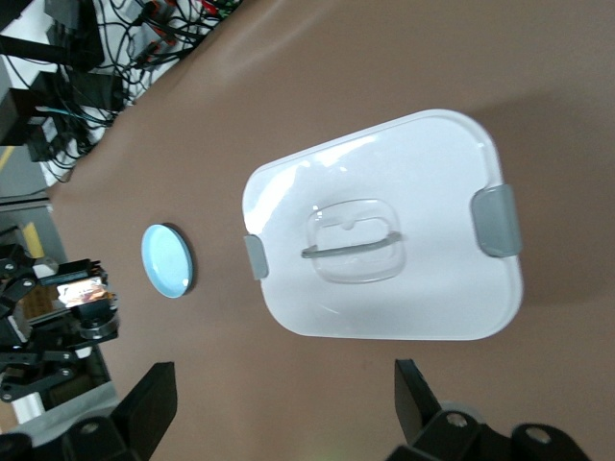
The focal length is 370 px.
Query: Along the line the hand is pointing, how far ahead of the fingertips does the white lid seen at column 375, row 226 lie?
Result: 0.254 m.
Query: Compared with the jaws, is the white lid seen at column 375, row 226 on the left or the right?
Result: Right.
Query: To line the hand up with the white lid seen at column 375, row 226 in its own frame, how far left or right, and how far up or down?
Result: 0.086 m to the right; 0.037 m up.
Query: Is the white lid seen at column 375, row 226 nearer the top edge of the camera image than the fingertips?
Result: Yes.
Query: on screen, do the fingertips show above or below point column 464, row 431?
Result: Above.
